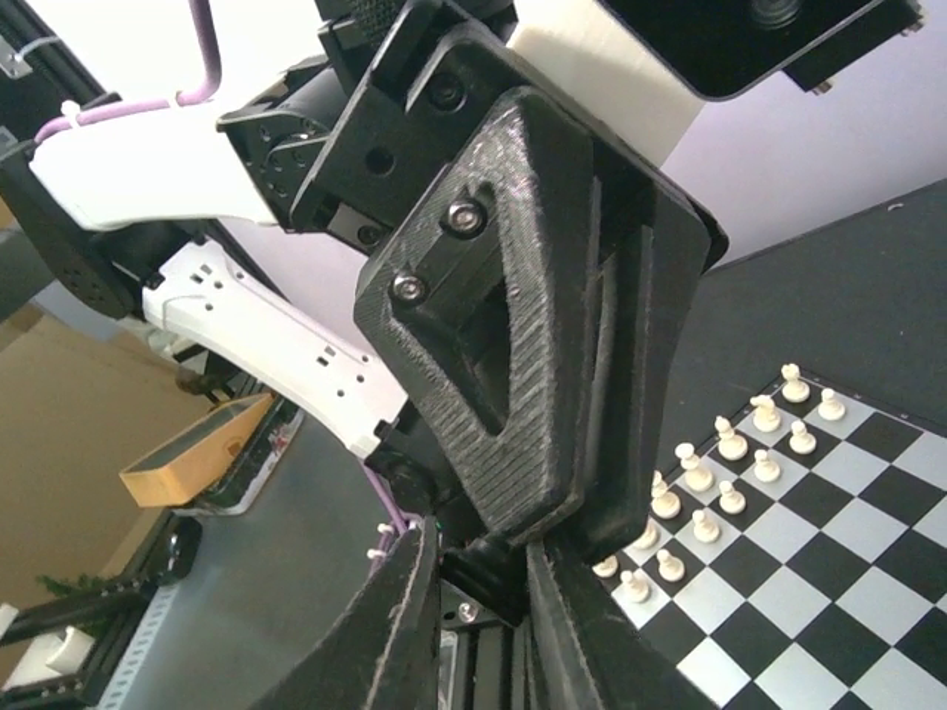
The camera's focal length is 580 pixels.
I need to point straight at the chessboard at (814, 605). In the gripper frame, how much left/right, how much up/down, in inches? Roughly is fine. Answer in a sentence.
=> The in-plane displacement from the gripper axis to the chessboard at (814, 605) amounts to 8 inches to the right and 8 inches down.
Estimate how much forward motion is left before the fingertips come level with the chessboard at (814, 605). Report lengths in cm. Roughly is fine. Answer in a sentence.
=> Depth-wise, along the approach, the chessboard at (814, 605) lies in front of the fingers by 16 centimetres.
